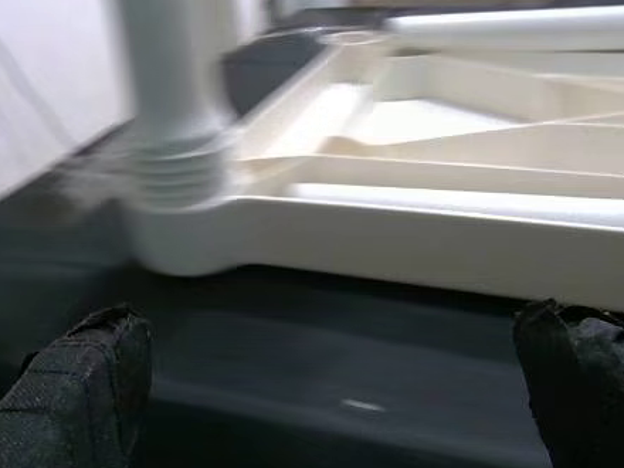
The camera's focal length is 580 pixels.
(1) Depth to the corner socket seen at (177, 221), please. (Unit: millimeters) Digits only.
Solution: 245
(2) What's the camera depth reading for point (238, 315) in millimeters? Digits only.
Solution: 225
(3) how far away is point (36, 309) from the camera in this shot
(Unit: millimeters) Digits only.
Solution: 236
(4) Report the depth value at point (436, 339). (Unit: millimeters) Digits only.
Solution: 207
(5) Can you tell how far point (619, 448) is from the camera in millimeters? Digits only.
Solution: 74
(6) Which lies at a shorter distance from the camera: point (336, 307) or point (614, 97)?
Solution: point (336, 307)
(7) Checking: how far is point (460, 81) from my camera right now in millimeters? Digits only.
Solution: 453
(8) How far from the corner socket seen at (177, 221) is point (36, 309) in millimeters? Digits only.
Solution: 71
